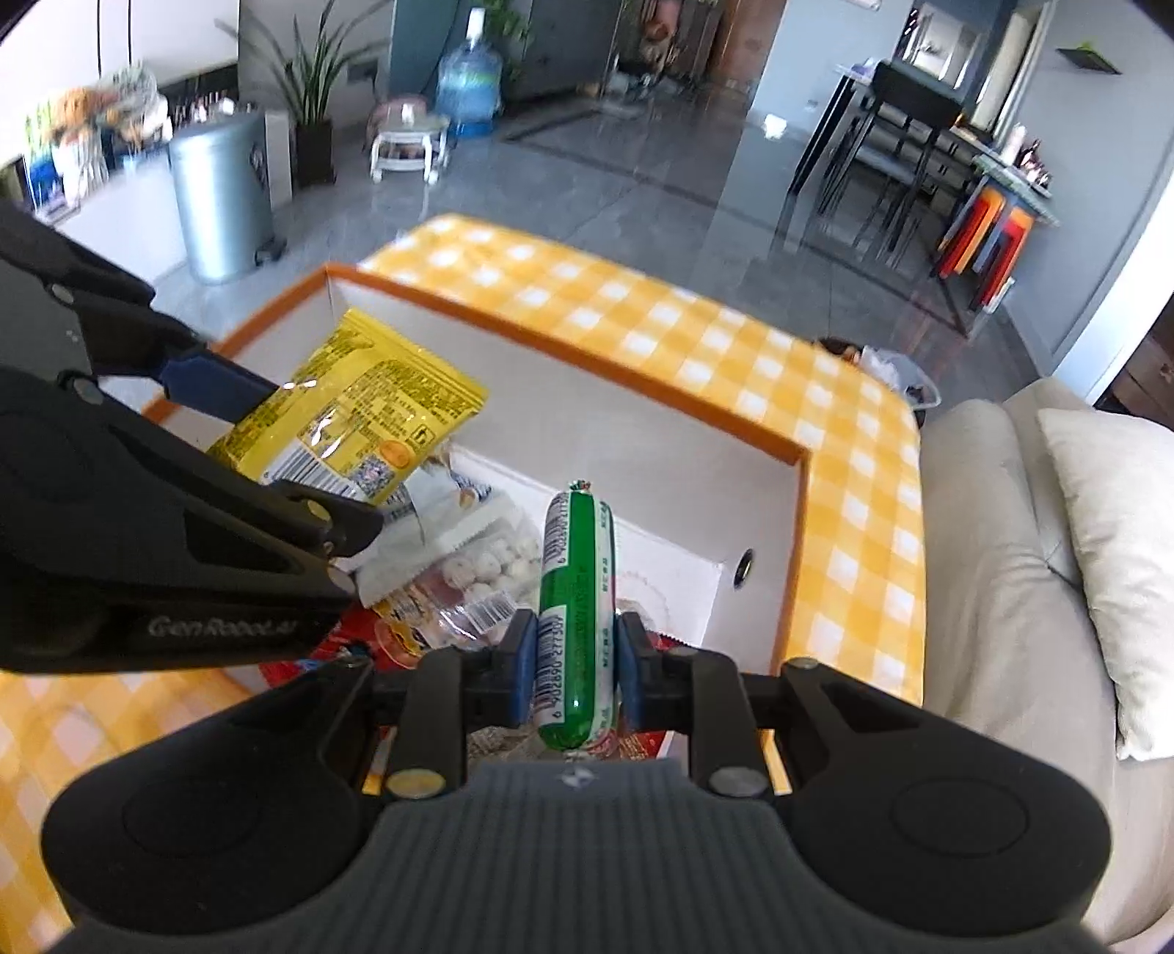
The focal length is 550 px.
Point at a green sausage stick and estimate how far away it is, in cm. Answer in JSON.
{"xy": [577, 588], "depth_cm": 14.1}
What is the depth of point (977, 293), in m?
1.928
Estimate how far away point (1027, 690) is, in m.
0.349
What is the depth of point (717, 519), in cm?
30.6
